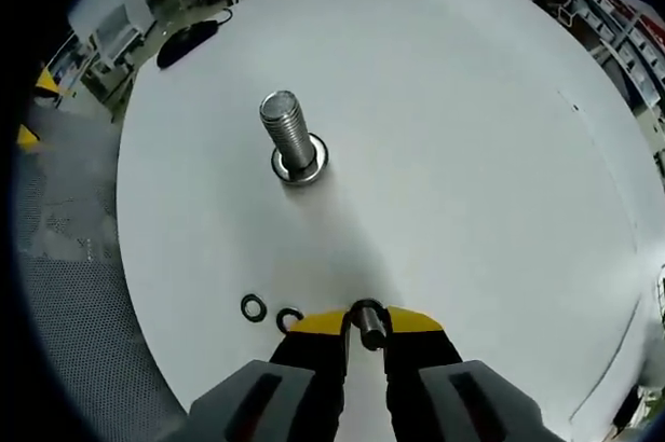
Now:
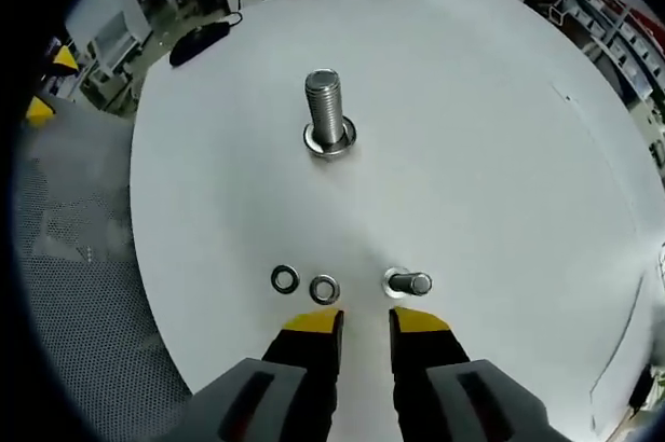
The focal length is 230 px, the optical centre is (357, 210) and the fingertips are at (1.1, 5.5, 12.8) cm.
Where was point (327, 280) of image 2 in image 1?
[293, 312]
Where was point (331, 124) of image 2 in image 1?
[299, 150]
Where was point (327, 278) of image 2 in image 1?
[293, 311]
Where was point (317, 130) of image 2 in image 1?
[285, 157]
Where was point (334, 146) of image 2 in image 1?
[305, 171]
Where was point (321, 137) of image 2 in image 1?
[290, 163]
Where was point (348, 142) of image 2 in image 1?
[318, 168]
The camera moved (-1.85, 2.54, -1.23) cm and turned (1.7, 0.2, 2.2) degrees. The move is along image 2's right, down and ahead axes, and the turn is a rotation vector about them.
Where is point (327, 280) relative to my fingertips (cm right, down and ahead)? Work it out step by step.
In image 1: (293, 312)
Lens distortion: too large to triangulate
Depth ≈ 14.0 cm
Right of the camera ≈ -1.9 cm
Down from the camera ≈ 4.4 cm
Offset = (right, down, depth) - fingertips = (-1.9, 4.4, 14.0) - (1.1, 5.5, 12.8) = (-3.0, -1.1, 1.2) cm
Would the fingertips close on that exact spot? maybe
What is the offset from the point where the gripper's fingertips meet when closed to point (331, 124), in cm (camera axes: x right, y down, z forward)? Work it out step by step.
In image 1: (299, 150)
Lens distortion: small
Corrected for the turn = (299, 150) rotated by (-1.7, -0.2, -2.2) degrees = (296, 159)
Shift in x = 296 - 331 = -35 px
Pixels from centre = 296 - 357 = -61 px
Depth = (focal length · move right - pixels from centre · move ahead) / shift = (230 · (-1.85) - (-61) · (-1.23)) / (-35) = (-425.5 - 75.03) / (-35) = -500.53 / (-35) = 14.3 cm
Right of the camera ≈ -1.7 cm
Down from the camera ≈ -5.7 cm
Offset = (right, down, depth) - fingertips = (-1.7, -5.7, 14.3) - (1.1, 5.5, 12.8) = (-2.8, -11.2, 1.5) cm
Would the fingertips close on that exact spot? no
